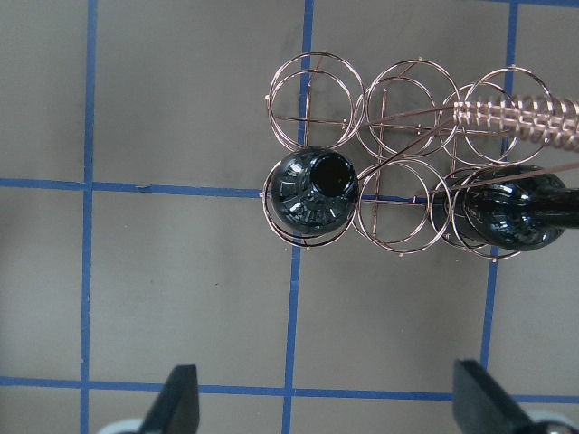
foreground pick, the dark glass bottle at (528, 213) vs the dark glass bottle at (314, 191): the dark glass bottle at (314, 191)
